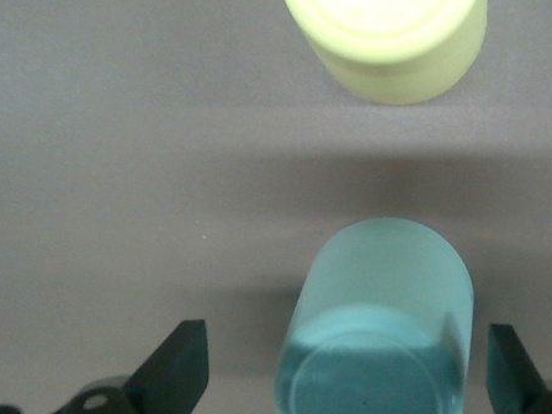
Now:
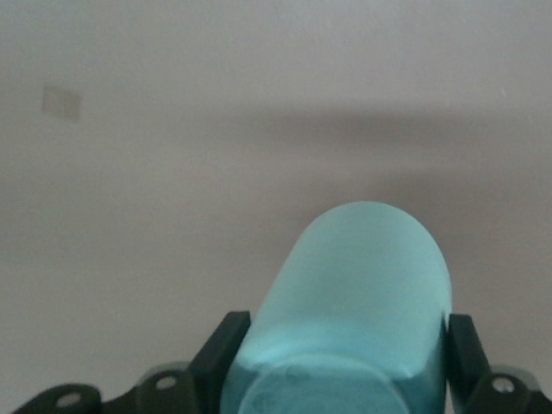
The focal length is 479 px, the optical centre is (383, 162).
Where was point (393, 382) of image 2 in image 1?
moved
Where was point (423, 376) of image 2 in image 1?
moved
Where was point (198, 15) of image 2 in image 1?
[157, 199]
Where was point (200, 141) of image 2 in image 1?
hidden
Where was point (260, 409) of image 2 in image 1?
moved
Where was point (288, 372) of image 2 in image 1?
moved
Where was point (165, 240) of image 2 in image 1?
out of view
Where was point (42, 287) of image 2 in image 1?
out of view
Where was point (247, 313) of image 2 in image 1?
on the gripper
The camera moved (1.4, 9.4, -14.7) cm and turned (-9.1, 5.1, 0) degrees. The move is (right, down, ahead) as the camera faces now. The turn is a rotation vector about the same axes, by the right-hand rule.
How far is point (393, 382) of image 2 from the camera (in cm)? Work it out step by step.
Match in image 1: it moved, so can't triangulate
Depth by eye: about 11.2 cm
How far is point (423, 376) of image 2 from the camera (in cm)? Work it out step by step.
Match in image 1: it moved, so can't triangulate
Depth by eye: about 11.6 cm
